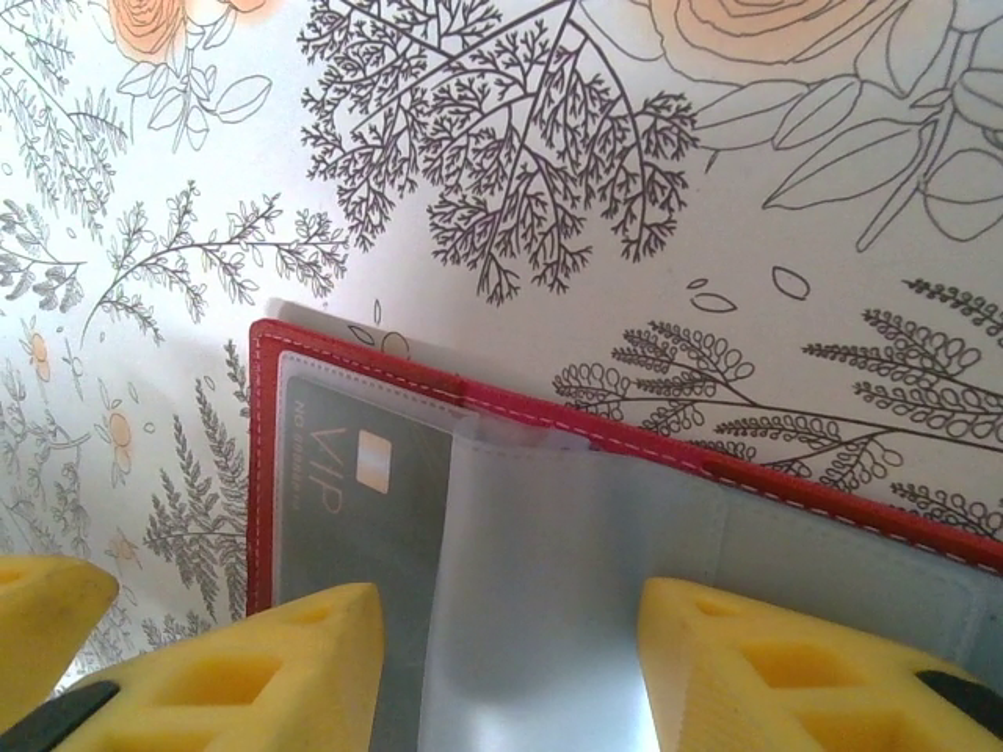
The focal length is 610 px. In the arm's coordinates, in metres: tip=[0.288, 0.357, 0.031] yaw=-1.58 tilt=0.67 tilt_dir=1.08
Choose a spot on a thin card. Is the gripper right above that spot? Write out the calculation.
Thin card: pixel (364, 470)
Going straight down, the gripper lands at: (525, 599)
Error right in the image ≈ -0.040 m
Error up in the image ≈ 0.014 m
Image right, in the arm's axes = (cos(yaw), sin(yaw)) = (cos(-1.58), sin(-1.58)) = (-0.009, -1.000)
Image up, in the arm's axes = (-sin(yaw), cos(yaw)) = (1.000, -0.009)
Move = error right · image right + error up · image up = -0.040 · (-0.009, -1.000) + 0.014 · (1.000, -0.009) = (0.014, 0.040) m
New position = tip + move = (0.288, 0.357) + (0.014, 0.040) = (0.302, 0.397) m
Distance to move = √(0.014² + 0.040²) = 0.042 m
Lined up (within 0.02 m)? 0.042 ≥ 0.02, so no
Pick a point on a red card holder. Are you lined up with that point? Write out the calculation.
Red card holder: pixel (273, 337)
Going straight down, the gripper lands at: (525, 599)
Error right in the image ≈ -0.071 m
Error up in the image ≈ 0.038 m
Image right, in the arm's axes = (cos(yaw), sin(yaw)) = (cos(-1.58), sin(-1.58)) = (-0.009, -1.000)
Image up, in the arm's axes = (-sin(yaw), cos(yaw)) = (1.000, -0.009)
Move = error right · image right + error up · image up = -0.071 · (-0.009, -1.000) + 0.038 · (1.000, -0.009) = (0.039, 0.071) m
New position = tip + move = (0.288, 0.357) + (0.039, 0.071) = (0.327, 0.428) m
Distance to move = √(0.039² + 0.071²) = 0.081 m
Lined up (within 0.02 m)? 0.081 ≥ 0.02, so no
